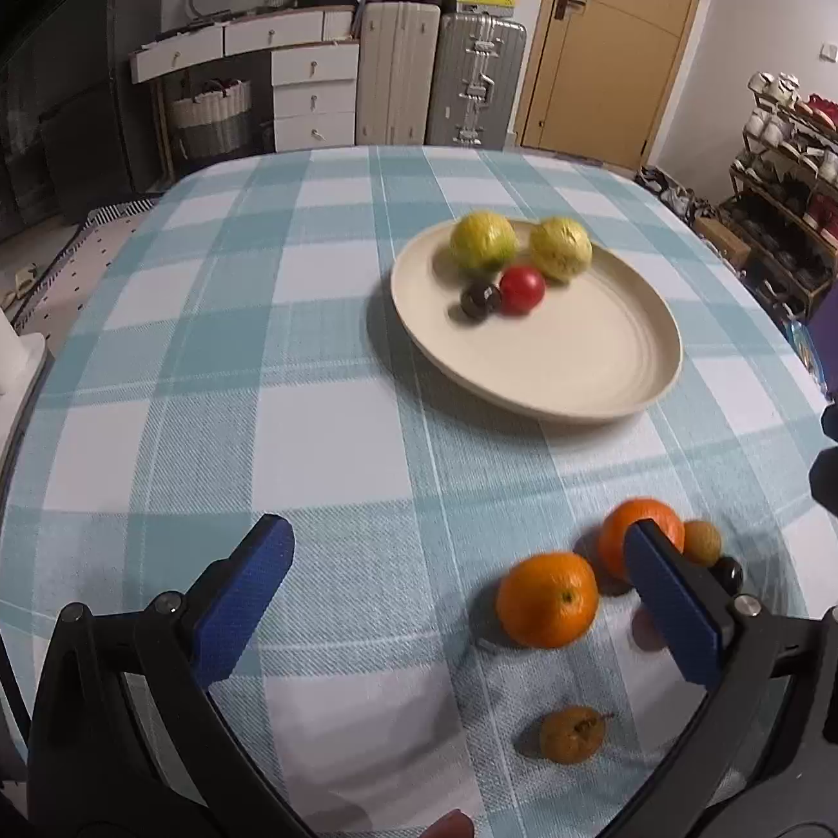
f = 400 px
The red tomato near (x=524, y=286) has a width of 2.9 cm.
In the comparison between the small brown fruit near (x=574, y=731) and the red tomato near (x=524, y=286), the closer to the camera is the small brown fruit.
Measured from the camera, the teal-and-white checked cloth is 20.8 cm away.
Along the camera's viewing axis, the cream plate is 25.5 cm out.
